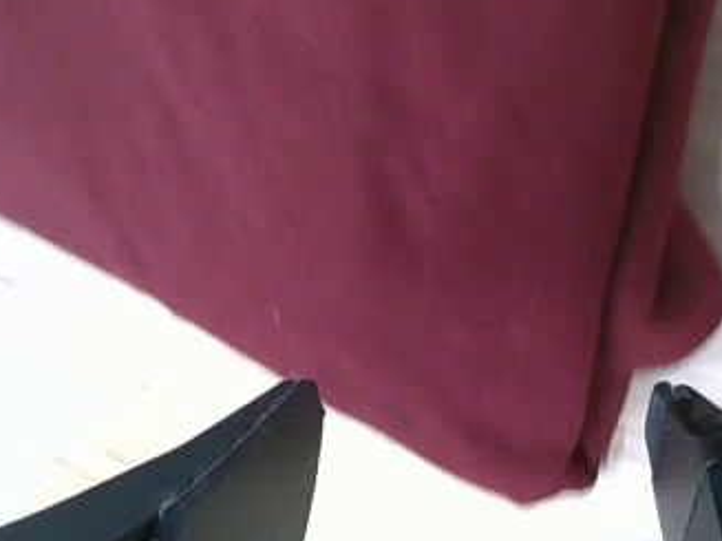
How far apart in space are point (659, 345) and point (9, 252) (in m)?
0.284

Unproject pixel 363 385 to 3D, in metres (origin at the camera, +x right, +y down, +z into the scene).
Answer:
(0.001, 0.027, 0.204)

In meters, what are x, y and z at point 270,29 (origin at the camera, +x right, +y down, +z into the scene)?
(-0.018, -0.049, 0.183)

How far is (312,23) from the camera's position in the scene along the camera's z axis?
174 mm

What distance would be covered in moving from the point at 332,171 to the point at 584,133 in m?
0.058

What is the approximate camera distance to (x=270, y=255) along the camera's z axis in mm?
206

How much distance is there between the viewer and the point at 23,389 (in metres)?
0.411

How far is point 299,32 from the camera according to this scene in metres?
0.177

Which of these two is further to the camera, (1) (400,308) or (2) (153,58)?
(2) (153,58)

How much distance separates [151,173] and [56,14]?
0.049m

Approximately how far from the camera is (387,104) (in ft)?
0.552

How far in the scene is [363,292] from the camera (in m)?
0.191

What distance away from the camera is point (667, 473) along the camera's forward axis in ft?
0.450

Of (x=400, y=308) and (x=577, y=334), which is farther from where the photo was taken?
(x=400, y=308)

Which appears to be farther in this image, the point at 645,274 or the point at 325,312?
the point at 325,312

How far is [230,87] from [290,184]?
0.025 metres

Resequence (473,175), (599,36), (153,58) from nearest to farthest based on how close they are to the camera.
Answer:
(599,36) < (473,175) < (153,58)

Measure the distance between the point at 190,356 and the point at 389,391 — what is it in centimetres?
12.6

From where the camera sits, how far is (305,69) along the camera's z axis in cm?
17.9

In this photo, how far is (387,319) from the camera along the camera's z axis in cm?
19.0

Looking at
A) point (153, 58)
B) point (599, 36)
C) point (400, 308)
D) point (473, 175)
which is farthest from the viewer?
point (153, 58)

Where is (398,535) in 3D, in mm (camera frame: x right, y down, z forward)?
(12, 83, 269)

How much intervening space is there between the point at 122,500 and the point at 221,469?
0.040 ft
